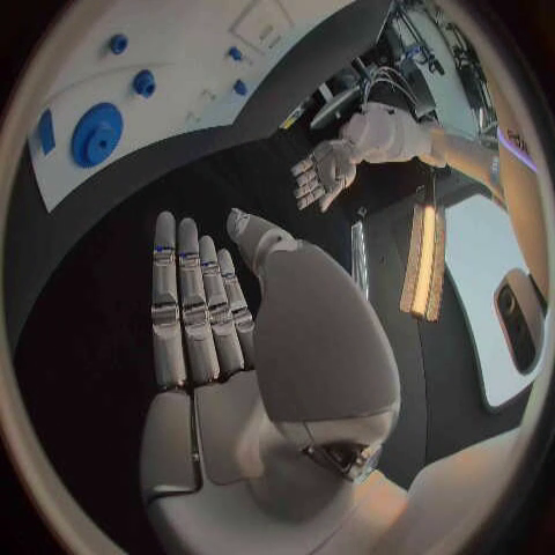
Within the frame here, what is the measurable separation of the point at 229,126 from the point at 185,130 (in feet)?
0.53

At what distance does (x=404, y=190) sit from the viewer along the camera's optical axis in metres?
2.18

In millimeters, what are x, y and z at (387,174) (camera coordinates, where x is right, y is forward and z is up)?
(2225, 2293, 1609)

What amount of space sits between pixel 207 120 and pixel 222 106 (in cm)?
3.7

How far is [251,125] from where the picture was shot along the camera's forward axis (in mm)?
407

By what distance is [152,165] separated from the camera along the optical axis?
0.649ft

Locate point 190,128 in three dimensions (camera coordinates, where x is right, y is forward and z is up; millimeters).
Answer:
(-149, 207, 213)

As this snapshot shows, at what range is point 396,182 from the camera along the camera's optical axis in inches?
88.02

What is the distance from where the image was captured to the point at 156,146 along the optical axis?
0.567 feet

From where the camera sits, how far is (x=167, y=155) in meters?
0.22

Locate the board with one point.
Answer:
[174, 59]

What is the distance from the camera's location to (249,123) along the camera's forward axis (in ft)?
1.25

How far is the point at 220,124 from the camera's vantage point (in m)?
0.28
